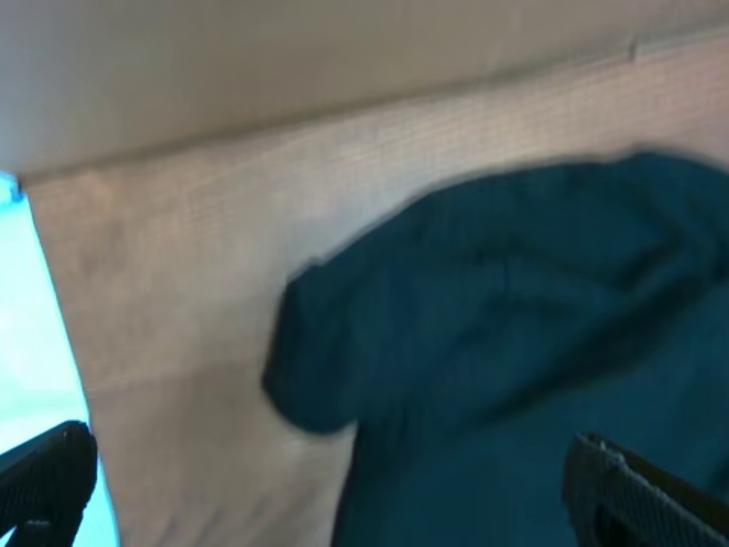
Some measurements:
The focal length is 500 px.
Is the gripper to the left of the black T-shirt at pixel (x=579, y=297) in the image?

yes

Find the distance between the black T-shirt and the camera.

approx. 33.9 centimeters

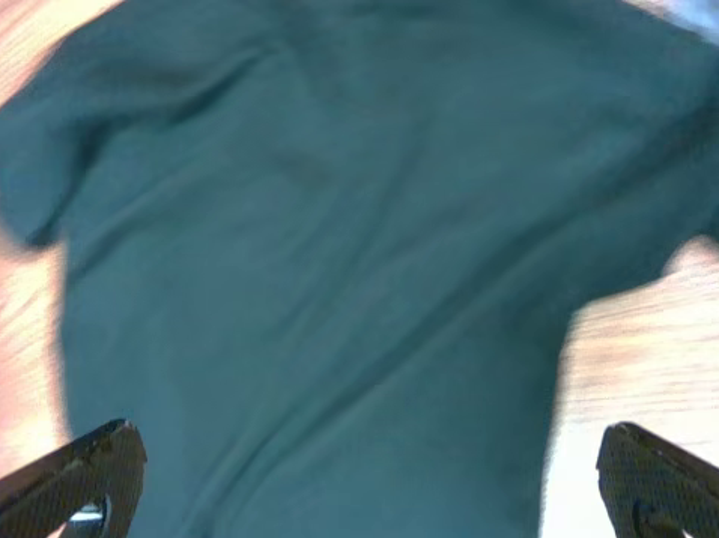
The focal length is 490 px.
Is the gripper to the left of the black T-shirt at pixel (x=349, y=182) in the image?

no

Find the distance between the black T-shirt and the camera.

approx. 34.1 centimeters

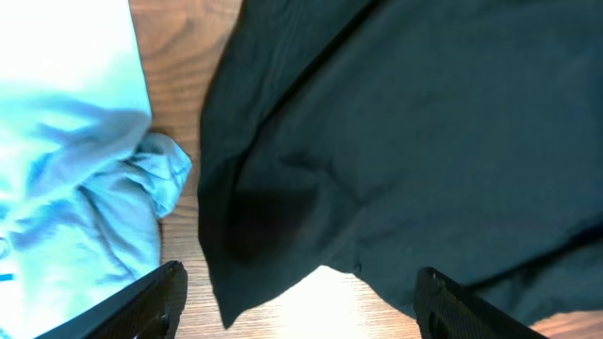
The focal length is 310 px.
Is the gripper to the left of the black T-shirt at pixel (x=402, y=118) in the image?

yes

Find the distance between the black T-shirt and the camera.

approx. 23.7 centimeters

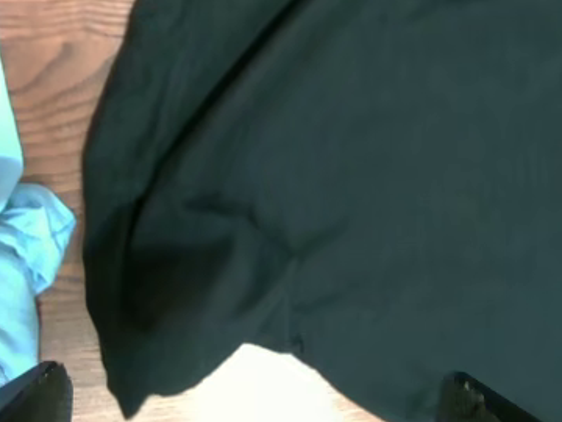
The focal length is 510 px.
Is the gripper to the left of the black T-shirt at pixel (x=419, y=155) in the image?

yes

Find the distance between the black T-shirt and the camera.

approx. 32.1 centimeters

